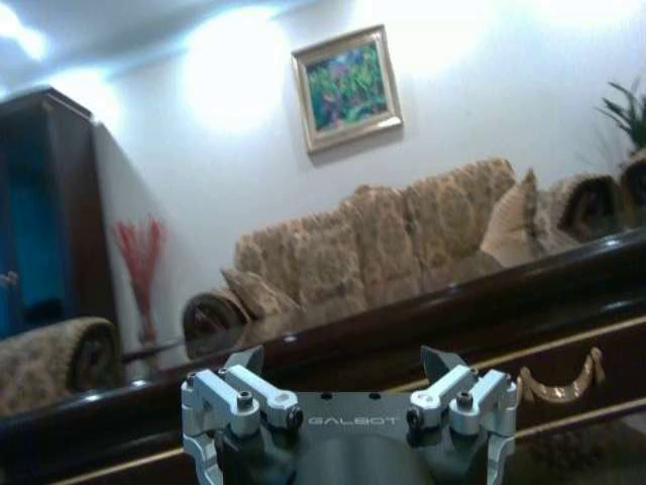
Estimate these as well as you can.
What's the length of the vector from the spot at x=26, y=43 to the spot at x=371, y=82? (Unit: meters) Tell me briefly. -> Around 2.80 metres, point to point.
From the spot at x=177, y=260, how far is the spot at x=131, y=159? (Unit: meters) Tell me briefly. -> 0.78 metres or so.
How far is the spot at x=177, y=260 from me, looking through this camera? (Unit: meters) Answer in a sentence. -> I'd say 2.67 metres.
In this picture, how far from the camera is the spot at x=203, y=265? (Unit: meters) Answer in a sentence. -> It's 2.65 metres away.
